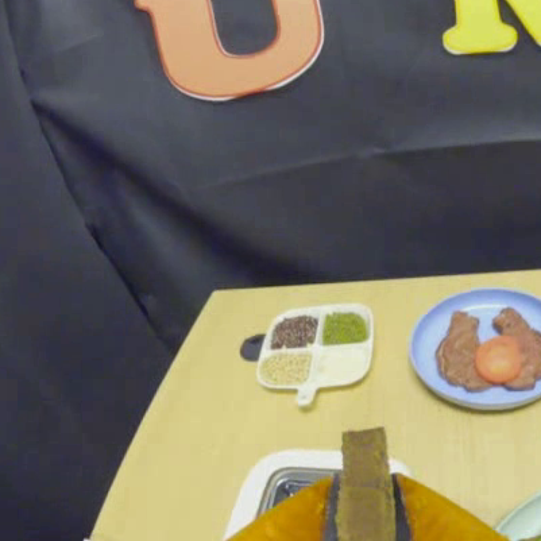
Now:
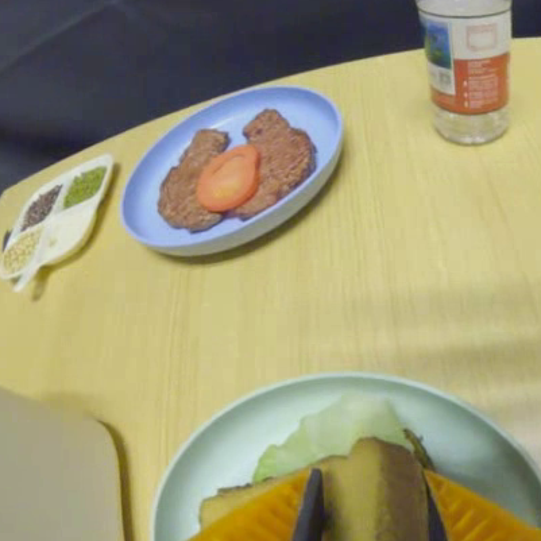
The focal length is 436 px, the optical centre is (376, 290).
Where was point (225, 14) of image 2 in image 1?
[458, 198]
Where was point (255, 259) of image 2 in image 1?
[519, 416]
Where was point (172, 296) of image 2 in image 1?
[457, 432]
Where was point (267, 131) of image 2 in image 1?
[514, 327]
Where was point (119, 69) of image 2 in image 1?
[356, 218]
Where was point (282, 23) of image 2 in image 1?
[497, 216]
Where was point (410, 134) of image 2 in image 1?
out of view
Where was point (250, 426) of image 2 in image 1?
out of view
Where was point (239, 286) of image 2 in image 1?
[510, 433]
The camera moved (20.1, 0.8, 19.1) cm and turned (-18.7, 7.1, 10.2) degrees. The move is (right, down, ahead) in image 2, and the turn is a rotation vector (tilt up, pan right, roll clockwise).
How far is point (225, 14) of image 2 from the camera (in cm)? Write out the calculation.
Same point in image 1: (458, 198)
Lens distortion: too large to triangulate
Depth ≈ 43.5 cm
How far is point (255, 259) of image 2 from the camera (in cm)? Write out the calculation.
Same point in image 1: (519, 416)
Lens distortion: too large to triangulate
Depth ≈ 30.3 cm
